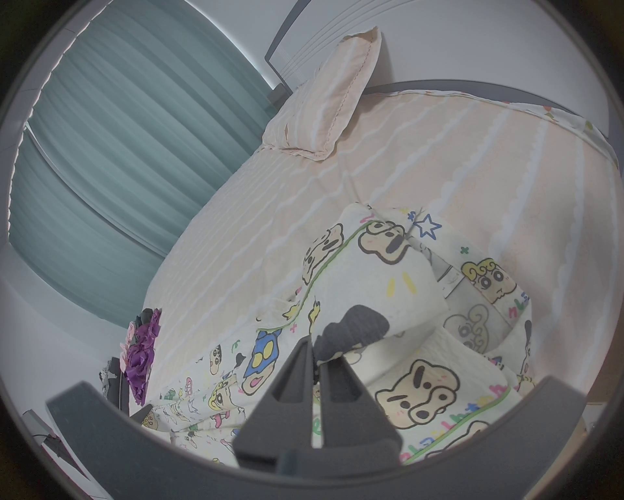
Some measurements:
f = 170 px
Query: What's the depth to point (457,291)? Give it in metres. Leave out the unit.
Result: 0.109
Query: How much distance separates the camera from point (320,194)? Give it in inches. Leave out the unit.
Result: 11.0
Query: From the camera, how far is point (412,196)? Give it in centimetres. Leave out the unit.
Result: 17.7
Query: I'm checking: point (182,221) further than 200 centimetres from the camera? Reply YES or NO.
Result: NO.
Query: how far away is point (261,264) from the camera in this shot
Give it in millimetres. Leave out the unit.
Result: 270
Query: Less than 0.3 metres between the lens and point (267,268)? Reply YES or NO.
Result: YES.
